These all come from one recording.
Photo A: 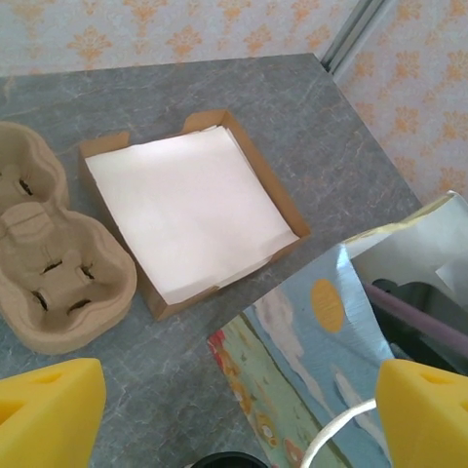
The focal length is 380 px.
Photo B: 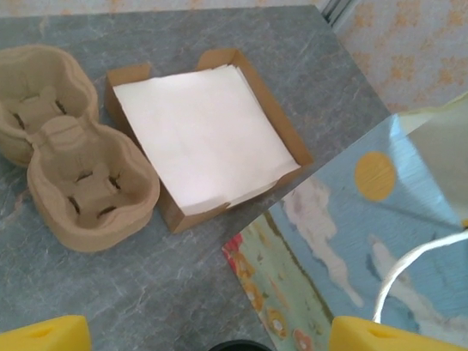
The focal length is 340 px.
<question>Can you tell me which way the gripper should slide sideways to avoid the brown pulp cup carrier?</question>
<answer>right</answer>
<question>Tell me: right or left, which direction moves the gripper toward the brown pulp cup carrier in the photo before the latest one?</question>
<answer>left</answer>
